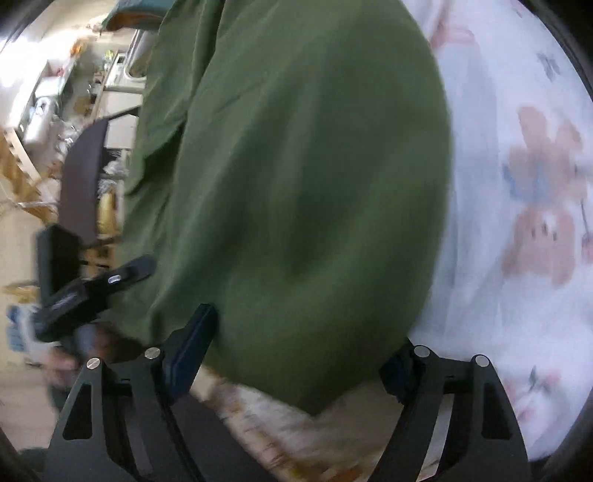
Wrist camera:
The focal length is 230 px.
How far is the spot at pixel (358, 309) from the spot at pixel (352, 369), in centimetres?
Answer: Looks like 2.9 centimetres.
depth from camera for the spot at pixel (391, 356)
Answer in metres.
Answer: 0.075 metres.
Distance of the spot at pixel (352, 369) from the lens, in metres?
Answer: I'd estimate 0.081 metres.
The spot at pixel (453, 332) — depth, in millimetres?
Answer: Its depth is about 70 millimetres.
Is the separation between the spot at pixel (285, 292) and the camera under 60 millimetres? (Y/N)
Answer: N.
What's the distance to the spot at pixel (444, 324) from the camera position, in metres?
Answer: 0.073 metres or so.
